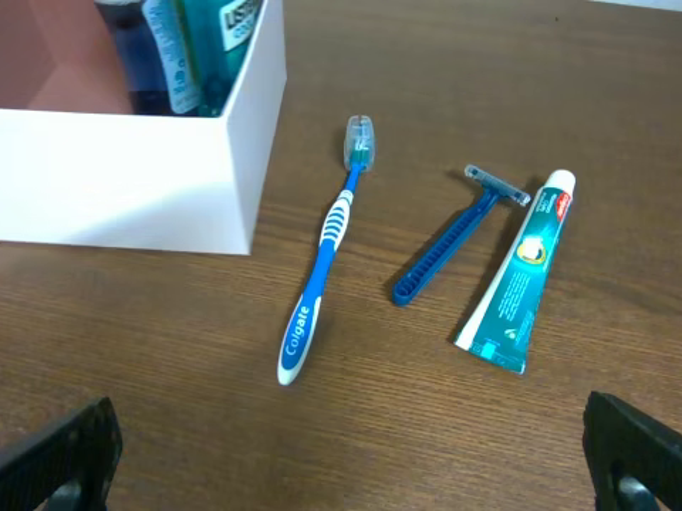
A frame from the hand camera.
Nearer to camera: the spot at column 642, row 487, or the spot at column 505, row 263? -> spot at column 642, row 487
Does the spot at column 255, row 297 lie farther from the camera than the spot at column 419, row 444? (yes/no) -> yes
Need depth of the spot at column 414, row 415 from the camera. Give it in cm. Just the number. -> 21.4
What's the range from the camera to the spot at column 297, row 305 in cm? Just the number. -> 23.7
Can you tell how far the spot at column 523, row 477 is from the camera in cm? Just the number. -> 19.9
The spot at column 297, row 305 and the spot at column 414, row 415: distance in cm? Just the number. -> 7.8
